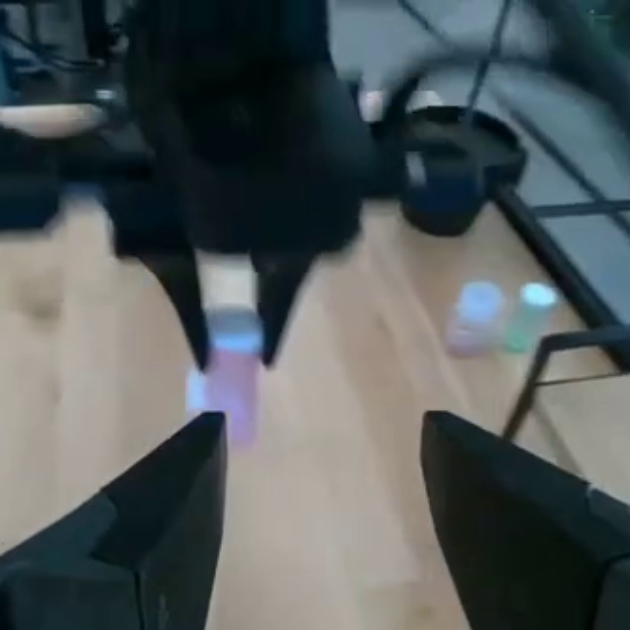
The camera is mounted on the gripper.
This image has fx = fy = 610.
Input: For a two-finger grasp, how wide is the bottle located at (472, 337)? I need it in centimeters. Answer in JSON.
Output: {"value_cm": 3.7}
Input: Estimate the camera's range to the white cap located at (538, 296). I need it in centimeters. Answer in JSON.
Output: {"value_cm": 50.9}
